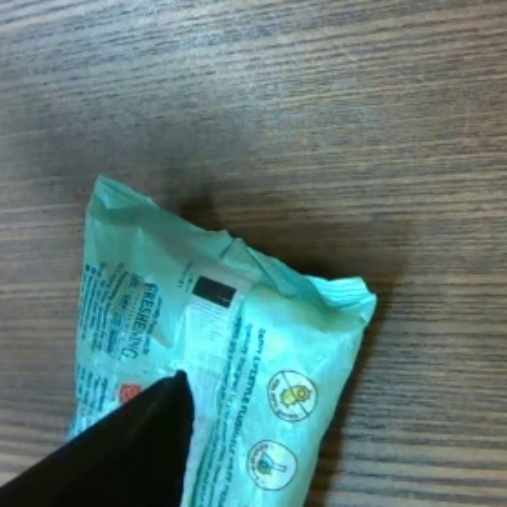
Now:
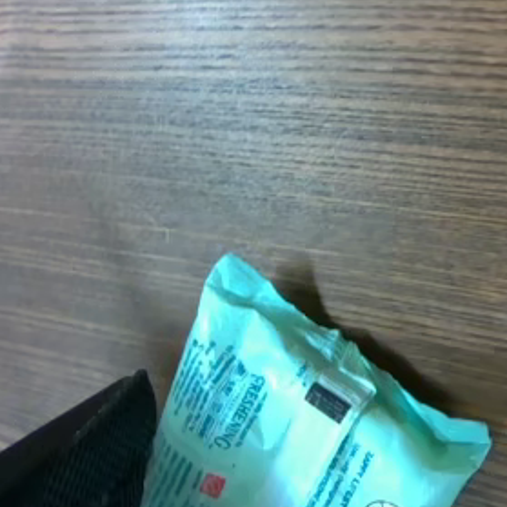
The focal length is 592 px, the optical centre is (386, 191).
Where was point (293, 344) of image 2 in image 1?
[178, 248]
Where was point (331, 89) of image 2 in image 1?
[174, 2]
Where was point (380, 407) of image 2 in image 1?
[265, 286]
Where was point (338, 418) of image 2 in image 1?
[226, 303]
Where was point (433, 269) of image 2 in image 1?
[302, 154]
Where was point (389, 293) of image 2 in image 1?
[268, 186]
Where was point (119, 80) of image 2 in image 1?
out of view
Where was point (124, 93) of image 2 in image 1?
out of view
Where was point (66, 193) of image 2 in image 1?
out of view
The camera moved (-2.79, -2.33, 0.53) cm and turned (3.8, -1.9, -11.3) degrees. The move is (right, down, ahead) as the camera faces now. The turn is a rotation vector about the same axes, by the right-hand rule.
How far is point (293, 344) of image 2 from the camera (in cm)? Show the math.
Match in image 1: (178, 248)
Lens distortion: small
Without the rotation = (178, 248) rotated by (-3.8, 1.9, 11.3) degrees = (188, 247)
Parallax in x = 188 - 293 = -105 px
Pixels from centre = 188 - 386 = -198 px
Depth = (focal length · move right - pixels from centre · move ahead) / parallax = (592 · (-2.79) - (-198) · 0.53) / (-105) = (-1651.68 - (-104.94)) / (-105) = -1546.74 / (-105) = 14.7 cm
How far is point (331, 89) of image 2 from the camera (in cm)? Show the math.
Match in image 1: (174, 2)
Lens distortion: small
Without the rotation = (174, 2) rotated by (-3.8, 1.9, 11.3) degrees = (236, 11)
Parallax in x = 236 - 331 = -95 px
Pixels from centre = 236 - 386 = -150 px
Depth = (focal length · move right - pixels from centre · move ahead) / parallax = (592 · (-2.79) - (-150) · 0.53) / (-95) = (-1651.68 - (-79.5)) / (-95) = -1572.18 / (-95) = 16.5 cm
